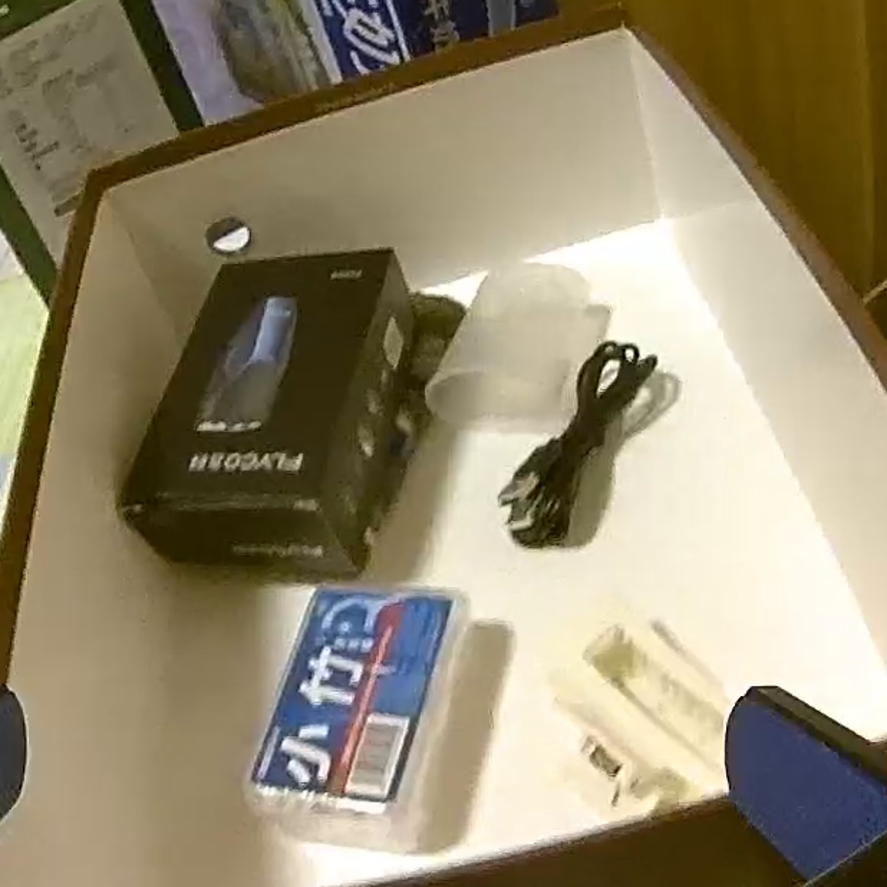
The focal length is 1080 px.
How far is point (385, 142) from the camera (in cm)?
45.5
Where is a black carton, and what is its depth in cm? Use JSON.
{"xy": [263, 462], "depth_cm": 37.3}
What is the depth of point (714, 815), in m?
0.185
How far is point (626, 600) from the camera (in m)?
0.360
